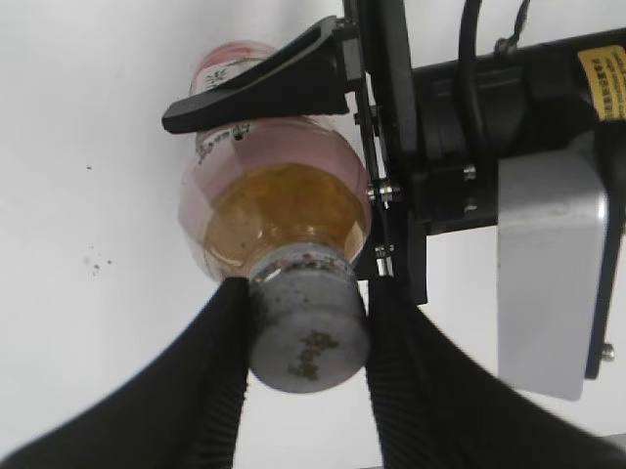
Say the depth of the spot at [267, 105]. 16.1 centimeters, roughly.
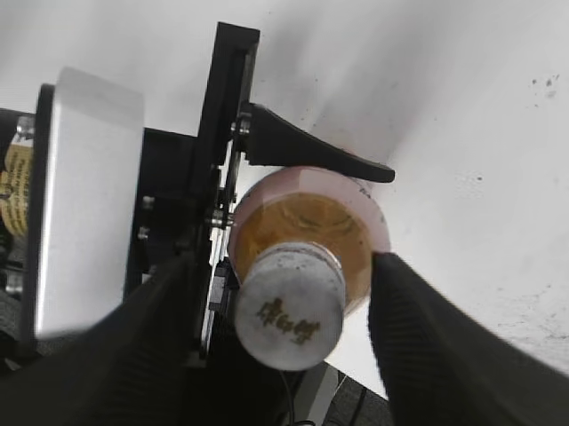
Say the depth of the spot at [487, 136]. 31.1 centimeters, roughly.
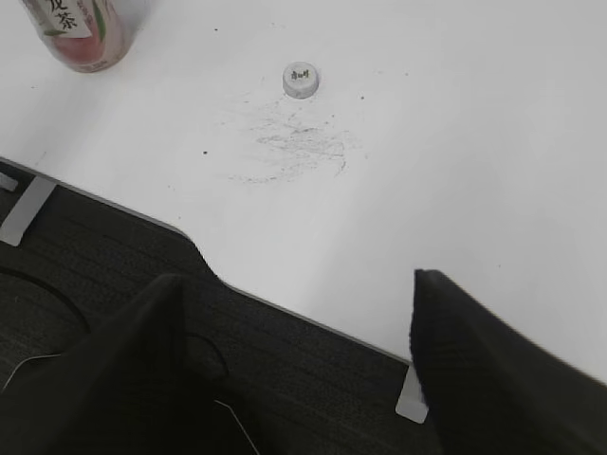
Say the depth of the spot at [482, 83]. 40.1 centimeters, roughly.
